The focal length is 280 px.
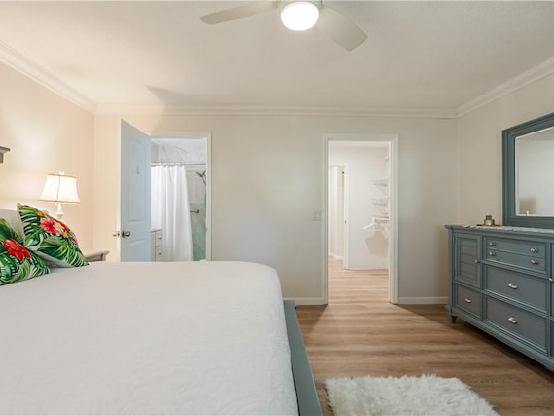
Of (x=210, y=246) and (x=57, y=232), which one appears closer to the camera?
(x=57, y=232)

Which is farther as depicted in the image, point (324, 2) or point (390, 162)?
point (390, 162)

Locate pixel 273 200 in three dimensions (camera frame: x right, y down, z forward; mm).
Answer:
(-49, -92, 3357)

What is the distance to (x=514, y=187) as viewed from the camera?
2673 millimetres

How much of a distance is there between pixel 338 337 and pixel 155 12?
2.77 metres

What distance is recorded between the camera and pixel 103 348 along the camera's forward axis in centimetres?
64

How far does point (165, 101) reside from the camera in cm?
315

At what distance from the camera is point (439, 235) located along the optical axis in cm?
346

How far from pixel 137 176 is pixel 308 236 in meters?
1.98

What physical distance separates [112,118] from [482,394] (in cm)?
412

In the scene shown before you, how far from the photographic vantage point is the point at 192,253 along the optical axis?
4892 mm

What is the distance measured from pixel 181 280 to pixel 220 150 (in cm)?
228

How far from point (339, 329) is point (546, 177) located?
7.08ft

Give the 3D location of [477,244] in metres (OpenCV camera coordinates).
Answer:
(1.77, 0.32, 2.55)

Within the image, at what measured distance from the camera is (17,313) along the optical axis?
0.84 meters

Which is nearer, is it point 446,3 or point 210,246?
point 446,3

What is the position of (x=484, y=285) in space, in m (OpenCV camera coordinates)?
(1.77, 0.67, 2.47)

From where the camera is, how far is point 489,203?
300 cm

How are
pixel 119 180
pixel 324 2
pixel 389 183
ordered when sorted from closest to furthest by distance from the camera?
pixel 324 2, pixel 119 180, pixel 389 183

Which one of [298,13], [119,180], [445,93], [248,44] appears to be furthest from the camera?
[445,93]

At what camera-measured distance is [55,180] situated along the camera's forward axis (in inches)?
91.1

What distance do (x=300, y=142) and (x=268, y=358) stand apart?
2959 millimetres

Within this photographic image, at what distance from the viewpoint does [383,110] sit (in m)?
3.37
